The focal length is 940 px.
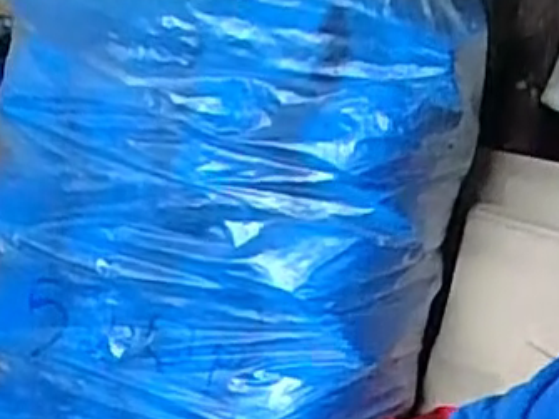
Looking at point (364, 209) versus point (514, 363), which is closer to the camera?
point (364, 209)

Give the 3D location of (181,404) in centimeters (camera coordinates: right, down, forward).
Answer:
(-6.8, 13.7, 67.0)

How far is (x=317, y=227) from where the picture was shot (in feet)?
1.991

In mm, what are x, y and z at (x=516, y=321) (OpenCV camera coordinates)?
(180, 85, 696)

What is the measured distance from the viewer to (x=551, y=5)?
69.2 centimetres

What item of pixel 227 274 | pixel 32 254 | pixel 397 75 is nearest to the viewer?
pixel 397 75

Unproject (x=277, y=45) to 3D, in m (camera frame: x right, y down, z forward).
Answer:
(-0.001, -0.101, 0.584)

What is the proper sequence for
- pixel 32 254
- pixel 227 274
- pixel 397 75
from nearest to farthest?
1. pixel 397 75
2. pixel 227 274
3. pixel 32 254

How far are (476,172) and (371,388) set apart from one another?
0.188 meters

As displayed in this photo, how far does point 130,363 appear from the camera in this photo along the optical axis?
70.1 cm

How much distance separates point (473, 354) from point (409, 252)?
5.11 inches

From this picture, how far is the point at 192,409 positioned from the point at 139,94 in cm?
22.0

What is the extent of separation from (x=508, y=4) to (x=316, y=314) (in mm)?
264

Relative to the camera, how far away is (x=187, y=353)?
67.8 centimetres

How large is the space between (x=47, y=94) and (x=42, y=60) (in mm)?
26

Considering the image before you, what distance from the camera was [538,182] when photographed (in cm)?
71.1

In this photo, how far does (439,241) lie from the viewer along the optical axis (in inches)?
25.98

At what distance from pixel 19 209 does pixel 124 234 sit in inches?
3.95

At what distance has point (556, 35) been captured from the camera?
712 mm

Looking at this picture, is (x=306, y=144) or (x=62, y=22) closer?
(x=306, y=144)

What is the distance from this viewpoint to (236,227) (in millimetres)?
634

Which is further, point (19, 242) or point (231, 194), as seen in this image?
point (19, 242)

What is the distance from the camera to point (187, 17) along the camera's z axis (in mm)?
595
